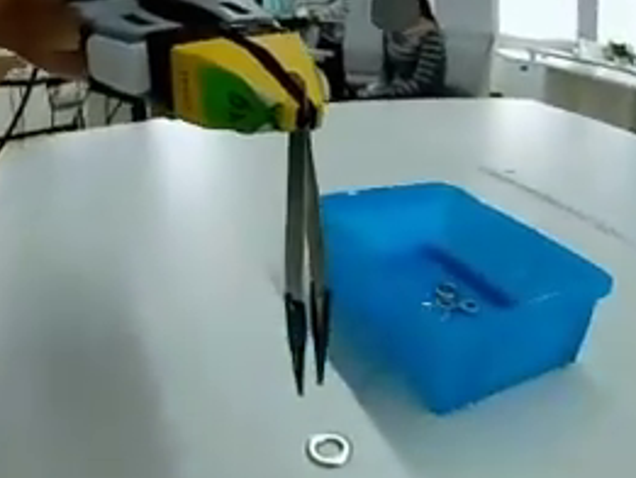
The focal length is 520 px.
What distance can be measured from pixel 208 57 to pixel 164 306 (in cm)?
19.9

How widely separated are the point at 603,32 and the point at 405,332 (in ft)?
21.68

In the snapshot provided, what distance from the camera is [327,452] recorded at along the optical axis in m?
0.21

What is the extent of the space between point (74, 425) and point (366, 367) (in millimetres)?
151

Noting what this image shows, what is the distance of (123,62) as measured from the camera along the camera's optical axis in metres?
0.17

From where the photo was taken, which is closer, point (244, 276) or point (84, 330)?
point (84, 330)

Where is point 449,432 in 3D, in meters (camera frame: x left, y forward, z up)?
(-0.062, 0.219, -0.087)

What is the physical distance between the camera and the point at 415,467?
0.658ft

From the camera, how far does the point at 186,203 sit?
1.574 feet

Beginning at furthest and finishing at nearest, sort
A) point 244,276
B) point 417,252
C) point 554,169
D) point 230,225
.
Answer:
point 554,169
point 230,225
point 417,252
point 244,276

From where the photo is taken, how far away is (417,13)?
7.176ft

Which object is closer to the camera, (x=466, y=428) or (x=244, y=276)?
(x=466, y=428)

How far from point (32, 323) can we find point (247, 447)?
173 mm

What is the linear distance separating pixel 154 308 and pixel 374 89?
2234 millimetres

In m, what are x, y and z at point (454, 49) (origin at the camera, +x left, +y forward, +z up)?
(-0.688, 2.355, 0.924)

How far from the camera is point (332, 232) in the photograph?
0.996 feet

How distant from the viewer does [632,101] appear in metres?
2.92

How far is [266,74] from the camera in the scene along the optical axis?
0.501 feet

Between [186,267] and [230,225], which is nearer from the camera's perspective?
[186,267]

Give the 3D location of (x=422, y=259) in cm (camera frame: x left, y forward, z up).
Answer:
(-7.7, 37.3, -1.4)

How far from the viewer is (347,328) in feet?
0.98

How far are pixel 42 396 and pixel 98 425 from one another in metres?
0.04

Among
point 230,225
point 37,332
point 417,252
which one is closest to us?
point 37,332
